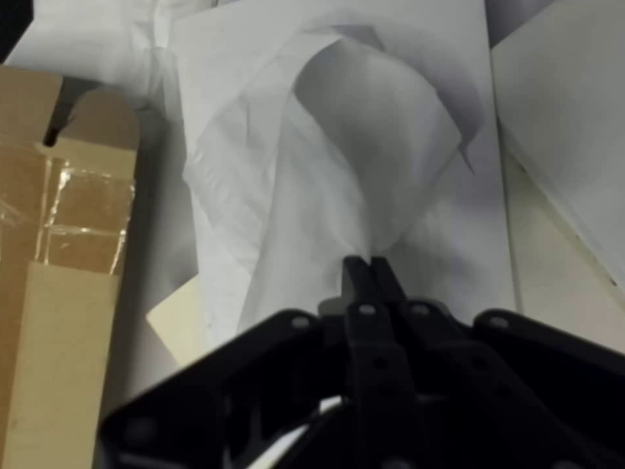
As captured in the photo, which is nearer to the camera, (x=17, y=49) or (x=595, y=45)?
(x=595, y=45)

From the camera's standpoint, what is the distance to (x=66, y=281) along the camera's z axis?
223 mm

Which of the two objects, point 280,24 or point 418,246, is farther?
point 280,24

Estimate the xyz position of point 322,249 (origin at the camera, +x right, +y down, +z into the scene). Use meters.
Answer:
(0.003, 0.005, 0.165)

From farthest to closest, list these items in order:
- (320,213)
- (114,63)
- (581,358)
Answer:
(114,63), (320,213), (581,358)

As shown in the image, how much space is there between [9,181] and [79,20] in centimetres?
11.5

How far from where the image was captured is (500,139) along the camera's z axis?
20.0 cm

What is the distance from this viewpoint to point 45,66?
0.932ft

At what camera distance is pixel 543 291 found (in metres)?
0.199

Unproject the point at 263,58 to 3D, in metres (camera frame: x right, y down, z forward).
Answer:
(-0.026, -0.092, 0.250)

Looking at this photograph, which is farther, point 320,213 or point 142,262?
point 142,262

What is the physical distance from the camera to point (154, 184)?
0.904ft

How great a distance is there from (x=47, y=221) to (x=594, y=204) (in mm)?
236

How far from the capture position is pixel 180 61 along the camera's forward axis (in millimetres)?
264

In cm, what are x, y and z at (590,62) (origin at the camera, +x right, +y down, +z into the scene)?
(10.5, -6.5, 19.0)

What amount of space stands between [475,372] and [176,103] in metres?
0.228

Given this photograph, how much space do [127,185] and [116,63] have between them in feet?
0.334

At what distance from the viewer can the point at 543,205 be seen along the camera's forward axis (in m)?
0.198

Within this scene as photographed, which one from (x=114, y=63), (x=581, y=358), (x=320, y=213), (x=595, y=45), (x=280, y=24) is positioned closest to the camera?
(x=581, y=358)

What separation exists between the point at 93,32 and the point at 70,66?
0.025 meters

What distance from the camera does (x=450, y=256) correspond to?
203 mm

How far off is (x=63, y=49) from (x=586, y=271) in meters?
0.300

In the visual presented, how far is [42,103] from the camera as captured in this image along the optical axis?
22.4cm
